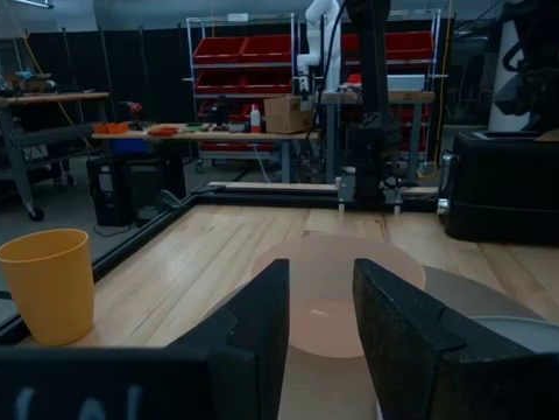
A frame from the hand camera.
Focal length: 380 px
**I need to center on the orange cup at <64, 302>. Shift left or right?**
left

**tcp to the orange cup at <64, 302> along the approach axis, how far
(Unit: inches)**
8.6

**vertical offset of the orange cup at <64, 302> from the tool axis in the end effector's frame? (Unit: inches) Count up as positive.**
-6.0

